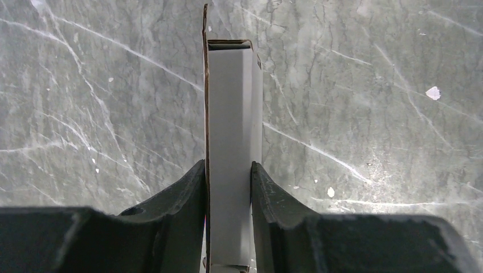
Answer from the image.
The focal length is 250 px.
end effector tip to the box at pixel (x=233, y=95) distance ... 5 centimeters
